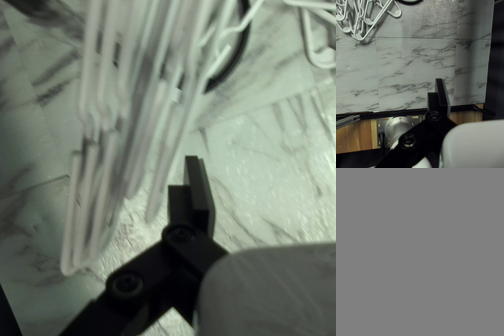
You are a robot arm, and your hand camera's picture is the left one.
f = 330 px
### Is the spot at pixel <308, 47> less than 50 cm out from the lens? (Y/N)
Y.

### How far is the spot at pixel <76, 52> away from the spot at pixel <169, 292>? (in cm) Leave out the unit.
36

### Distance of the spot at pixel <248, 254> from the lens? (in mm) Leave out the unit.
82

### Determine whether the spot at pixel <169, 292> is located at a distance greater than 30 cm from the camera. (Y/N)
N.

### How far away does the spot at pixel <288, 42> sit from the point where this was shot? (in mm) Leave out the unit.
366

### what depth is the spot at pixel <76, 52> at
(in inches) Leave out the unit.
16

